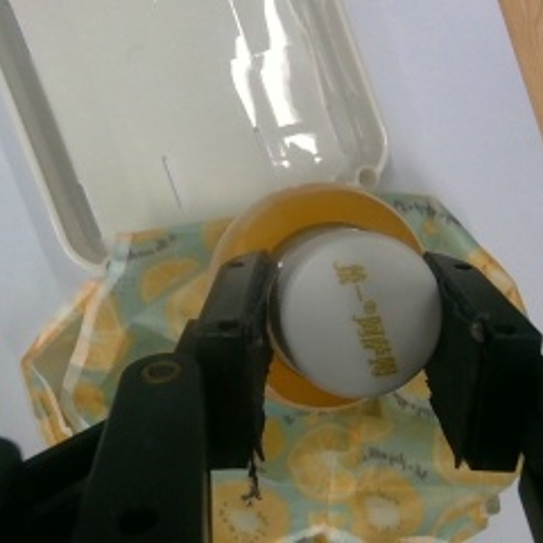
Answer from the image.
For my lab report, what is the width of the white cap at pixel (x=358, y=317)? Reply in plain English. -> About 3.1 cm, judging by the image.
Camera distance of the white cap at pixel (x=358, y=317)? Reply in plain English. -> It's about 8.9 cm away.
